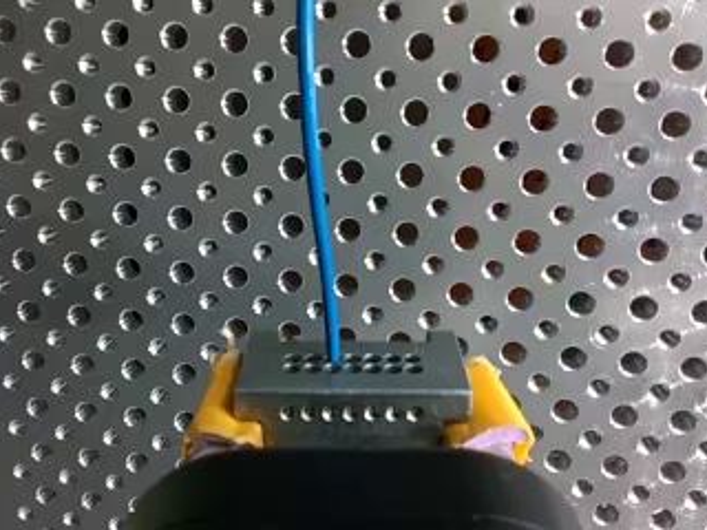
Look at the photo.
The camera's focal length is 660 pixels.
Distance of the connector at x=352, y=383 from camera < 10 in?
yes
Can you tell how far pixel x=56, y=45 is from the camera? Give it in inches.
8.8 in
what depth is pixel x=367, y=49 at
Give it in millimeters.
218 mm
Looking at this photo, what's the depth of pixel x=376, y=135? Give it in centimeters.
22.1 cm
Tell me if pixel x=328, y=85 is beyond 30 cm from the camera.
no
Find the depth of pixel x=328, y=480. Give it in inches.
3.0 in
